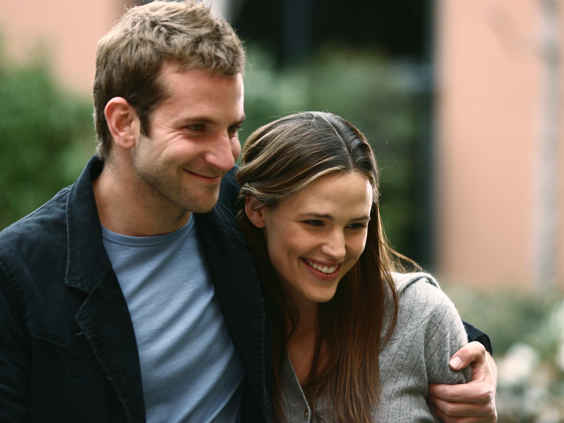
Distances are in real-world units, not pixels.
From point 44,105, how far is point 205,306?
11.6 metres

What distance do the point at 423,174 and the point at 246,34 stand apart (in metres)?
3.79

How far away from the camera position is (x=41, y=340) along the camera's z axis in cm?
438

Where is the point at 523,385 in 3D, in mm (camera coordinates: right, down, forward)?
(1792, 1294, 10803)

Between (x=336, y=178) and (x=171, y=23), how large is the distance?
821 mm

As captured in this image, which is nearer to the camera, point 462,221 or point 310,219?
point 310,219

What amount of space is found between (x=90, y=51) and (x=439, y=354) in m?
15.5

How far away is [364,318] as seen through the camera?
5474 mm

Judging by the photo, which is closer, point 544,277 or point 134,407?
point 134,407

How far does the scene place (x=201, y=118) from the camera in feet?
15.1

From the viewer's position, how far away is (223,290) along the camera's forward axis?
5.22 metres

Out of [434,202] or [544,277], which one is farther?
[434,202]

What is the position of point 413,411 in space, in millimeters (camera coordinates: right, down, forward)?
(477, 725, 5267)

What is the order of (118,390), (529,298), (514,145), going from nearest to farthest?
(118,390) → (529,298) → (514,145)

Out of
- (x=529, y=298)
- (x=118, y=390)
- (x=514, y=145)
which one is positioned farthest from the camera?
(x=514, y=145)

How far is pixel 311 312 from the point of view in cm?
571

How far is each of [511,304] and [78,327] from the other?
10562 millimetres

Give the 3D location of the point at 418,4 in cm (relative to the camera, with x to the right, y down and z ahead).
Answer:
(208, -315, 2212)

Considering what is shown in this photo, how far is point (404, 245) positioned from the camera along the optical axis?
71.0ft

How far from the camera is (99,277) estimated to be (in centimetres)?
465

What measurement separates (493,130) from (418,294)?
14.4 m

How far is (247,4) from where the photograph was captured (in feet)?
75.1

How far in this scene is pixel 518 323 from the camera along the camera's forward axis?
45.0ft
